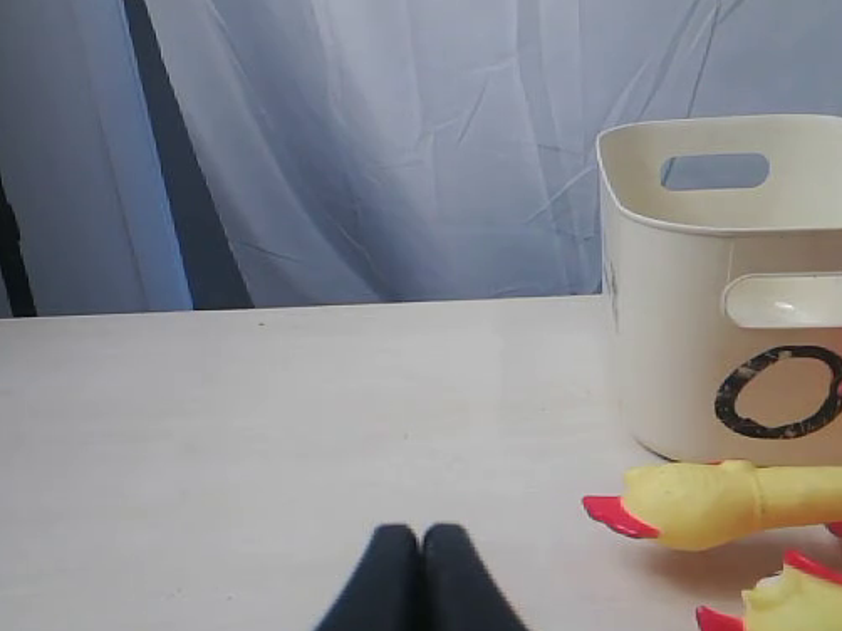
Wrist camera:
distance from fingertips to the chicken heads at 718,500? Write numbers in words. -> eleven inches
